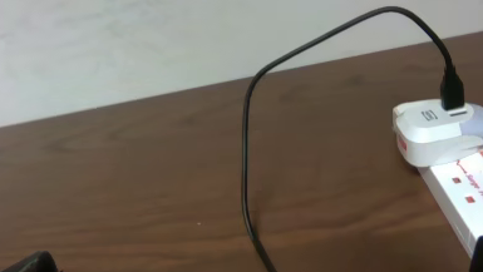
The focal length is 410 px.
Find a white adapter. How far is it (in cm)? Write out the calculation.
Pixel: (442, 134)
Edge pixels: (438, 100), (448, 161)
Size in pixels = √((448 - 438)² + (161 - 100)²) = 62 px
Actual size ≈ 5.1 cm
Depth = focal length × actual size / size in pixels = 410 × 5.1 / 62 = 33.7 cm
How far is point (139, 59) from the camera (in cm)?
61.3
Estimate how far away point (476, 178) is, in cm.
30.2
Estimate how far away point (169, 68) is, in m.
0.620
